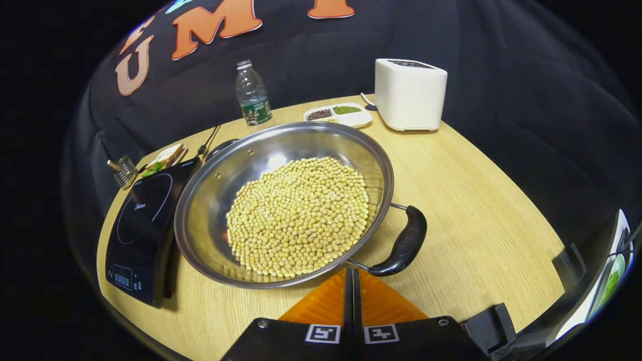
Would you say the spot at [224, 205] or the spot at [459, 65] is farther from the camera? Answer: spot at [459, 65]
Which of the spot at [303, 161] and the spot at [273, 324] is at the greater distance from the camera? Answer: spot at [303, 161]
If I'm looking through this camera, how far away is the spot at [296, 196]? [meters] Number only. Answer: 0.256
